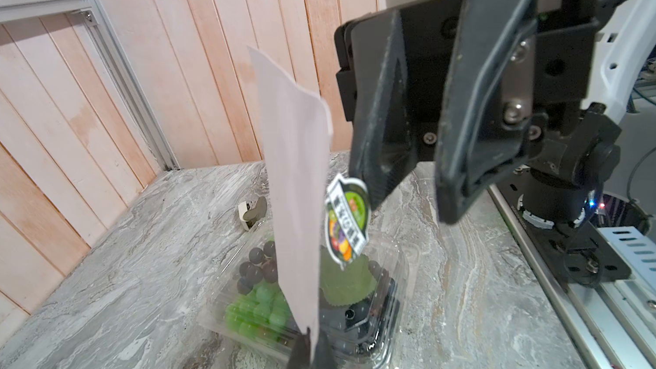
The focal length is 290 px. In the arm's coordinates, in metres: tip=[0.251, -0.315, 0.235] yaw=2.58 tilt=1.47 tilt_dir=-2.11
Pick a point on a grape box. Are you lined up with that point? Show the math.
Grape box: at (258, 312)
Going straight down, the gripper lands at: (311, 344)
Gap right in the image ≈ -0.095 m
Gap up in the image ≈ 0.136 m
Image right, in the arm's axes = (cos(yaw), sin(yaw)) = (cos(2.58), sin(2.58)) = (-0.846, 0.533)
Image up, in the arm's axes = (-sin(yaw), cos(yaw)) = (-0.533, -0.846)
Move = gap right · image right + gap up · image up = -0.095 · (-0.846, 0.533) + 0.136 · (-0.533, -0.846) = (0.008, -0.166) m
Goal = tip + move = (0.251, -0.315) + (0.008, -0.166) = (0.259, -0.481) m
Length of the move = √(0.008² + (-0.166)²) = 0.166 m
Lined up (within 0.02 m)? 0.166 ≥ 0.02, so no
